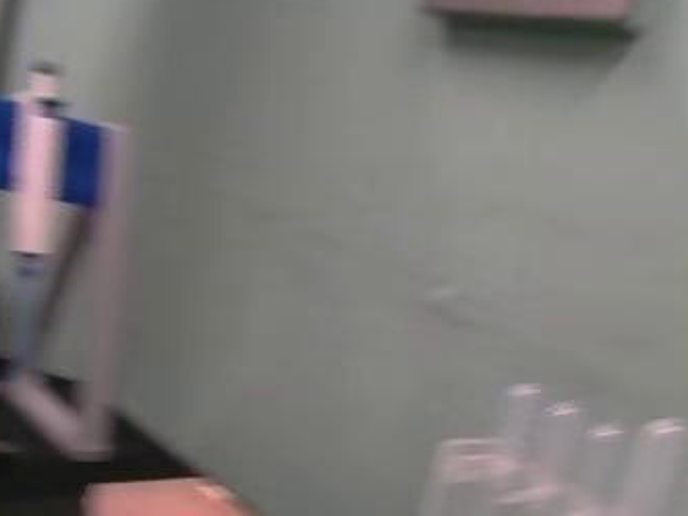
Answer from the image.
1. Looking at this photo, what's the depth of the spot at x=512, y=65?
roughly 87.3 cm
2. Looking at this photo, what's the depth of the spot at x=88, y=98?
roughly 155.8 cm
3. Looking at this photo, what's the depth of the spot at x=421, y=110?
roughly 95.7 cm
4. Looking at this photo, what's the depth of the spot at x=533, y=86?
roughly 84.9 cm
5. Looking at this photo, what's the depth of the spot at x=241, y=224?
roughly 118.3 cm
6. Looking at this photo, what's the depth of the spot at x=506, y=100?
roughly 87.1 cm
